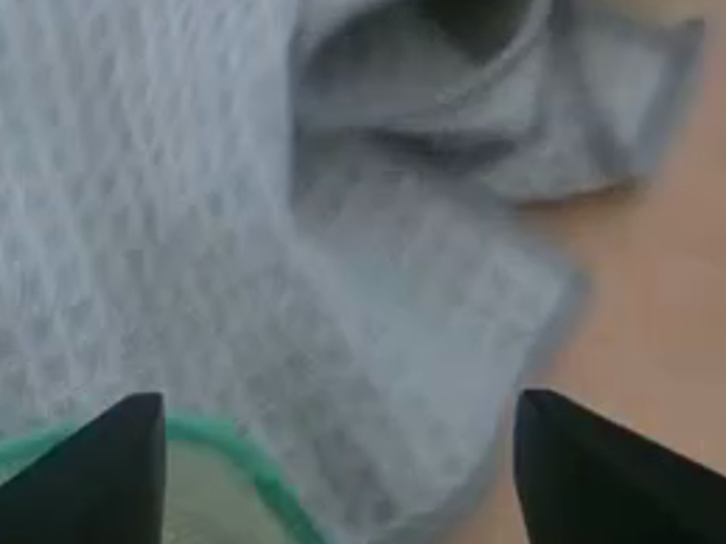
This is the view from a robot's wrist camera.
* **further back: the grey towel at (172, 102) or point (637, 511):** grey towel at (172, 102)
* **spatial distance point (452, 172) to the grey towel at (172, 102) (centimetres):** 5.7
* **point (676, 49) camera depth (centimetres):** 21.4
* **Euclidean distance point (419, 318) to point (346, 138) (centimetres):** 3.5
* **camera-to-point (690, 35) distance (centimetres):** 21.8
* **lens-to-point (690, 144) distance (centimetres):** 20.9
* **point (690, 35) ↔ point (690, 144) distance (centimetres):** 2.8
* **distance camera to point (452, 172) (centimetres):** 17.7
